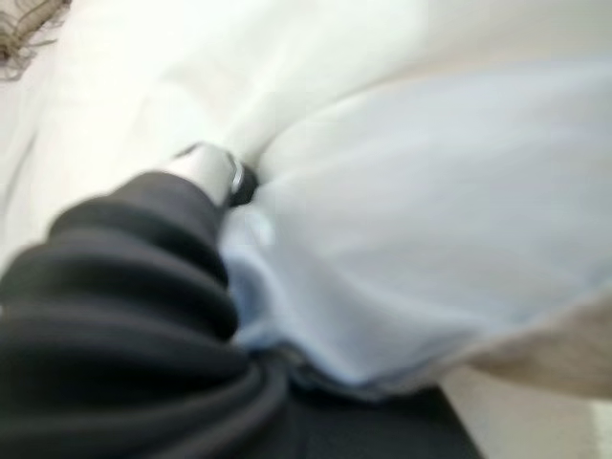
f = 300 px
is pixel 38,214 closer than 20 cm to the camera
No.
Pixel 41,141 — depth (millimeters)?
412 mm.
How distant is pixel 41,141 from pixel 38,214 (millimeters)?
127 mm.
